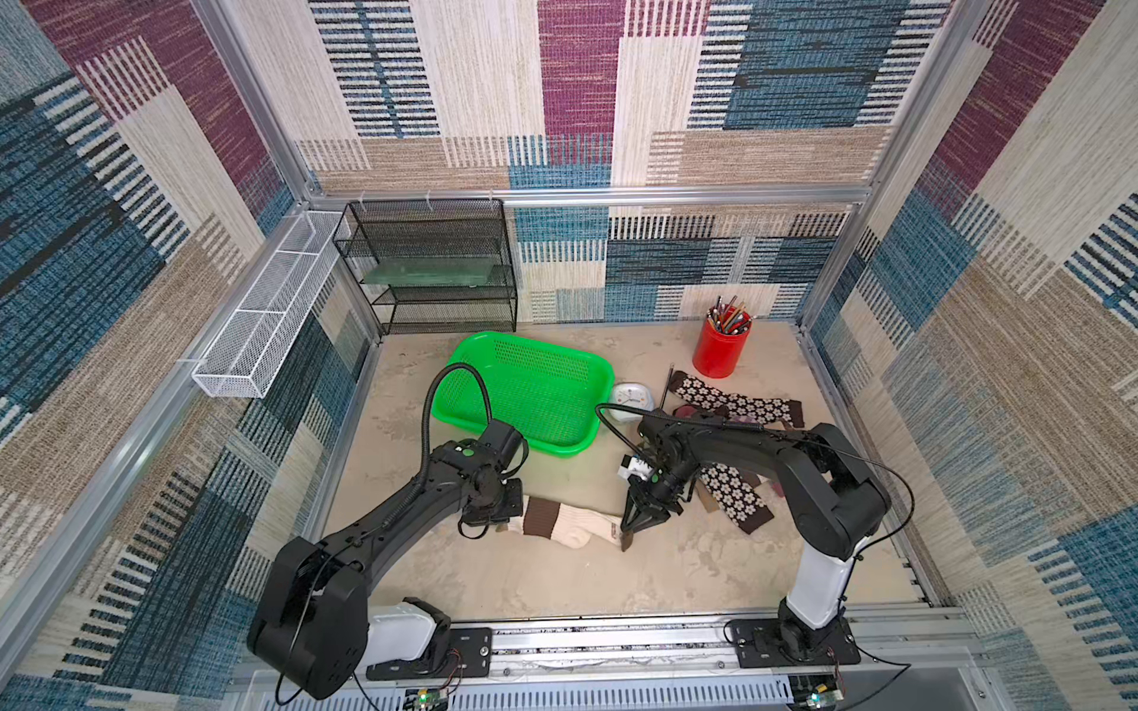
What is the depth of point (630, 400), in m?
1.041
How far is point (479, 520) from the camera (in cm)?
74.6
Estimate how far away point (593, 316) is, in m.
1.249
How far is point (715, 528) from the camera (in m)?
0.881
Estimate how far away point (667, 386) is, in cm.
109.8
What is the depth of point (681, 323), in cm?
126.8
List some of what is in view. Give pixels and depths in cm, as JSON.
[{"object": "green mat on shelf", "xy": [457, 274], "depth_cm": 94.4}, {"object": "black wire mesh shelf", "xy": [428, 272], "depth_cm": 96.4}, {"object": "red pencil cup", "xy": [721, 343], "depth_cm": 104.3}]
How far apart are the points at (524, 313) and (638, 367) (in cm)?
34.8
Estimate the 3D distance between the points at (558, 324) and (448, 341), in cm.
30.0
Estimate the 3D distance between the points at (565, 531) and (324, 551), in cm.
49.4
